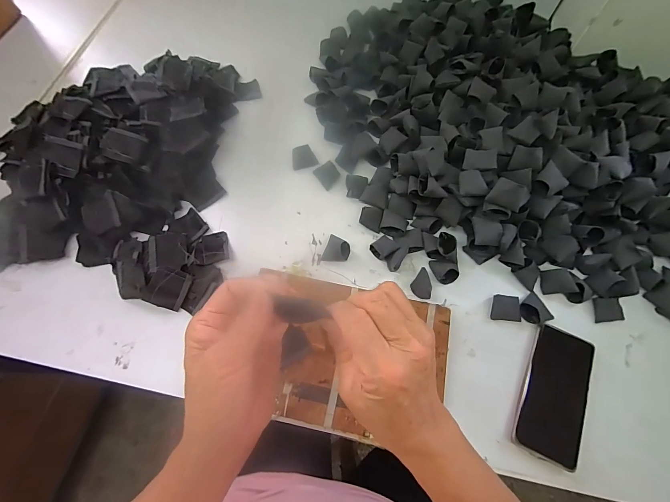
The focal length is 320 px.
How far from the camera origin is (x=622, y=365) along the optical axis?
0.429m

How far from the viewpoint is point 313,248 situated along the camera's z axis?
48.4 cm

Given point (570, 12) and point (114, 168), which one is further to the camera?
point (570, 12)

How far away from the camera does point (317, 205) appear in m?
0.512

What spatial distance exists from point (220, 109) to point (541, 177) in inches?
20.47

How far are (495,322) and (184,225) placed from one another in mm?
479

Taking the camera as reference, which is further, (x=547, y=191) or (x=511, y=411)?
(x=547, y=191)

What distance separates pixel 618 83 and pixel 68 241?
35.94 inches

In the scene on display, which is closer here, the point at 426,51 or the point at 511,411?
the point at 511,411

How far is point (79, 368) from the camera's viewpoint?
407 mm

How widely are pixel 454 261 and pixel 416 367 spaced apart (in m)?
0.309

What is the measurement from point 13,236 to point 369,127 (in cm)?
56.9

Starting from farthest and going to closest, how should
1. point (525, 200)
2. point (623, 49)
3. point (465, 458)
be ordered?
1. point (623, 49)
2. point (525, 200)
3. point (465, 458)

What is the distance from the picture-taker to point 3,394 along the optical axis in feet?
2.205

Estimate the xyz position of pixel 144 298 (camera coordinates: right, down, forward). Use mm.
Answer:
(-257, 65, 427)

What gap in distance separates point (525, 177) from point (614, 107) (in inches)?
8.52

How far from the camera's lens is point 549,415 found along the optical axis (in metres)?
0.392

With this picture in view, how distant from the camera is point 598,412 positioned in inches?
15.73

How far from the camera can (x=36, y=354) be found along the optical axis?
0.418 meters

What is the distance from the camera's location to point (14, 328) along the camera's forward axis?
0.432 m

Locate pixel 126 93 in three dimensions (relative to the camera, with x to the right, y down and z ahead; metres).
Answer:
(-0.320, -0.243, 0.488)

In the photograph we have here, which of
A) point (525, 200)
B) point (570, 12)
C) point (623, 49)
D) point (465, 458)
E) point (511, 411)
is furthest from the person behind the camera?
point (570, 12)

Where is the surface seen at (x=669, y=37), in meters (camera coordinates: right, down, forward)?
(0.567, -0.363, 0.537)
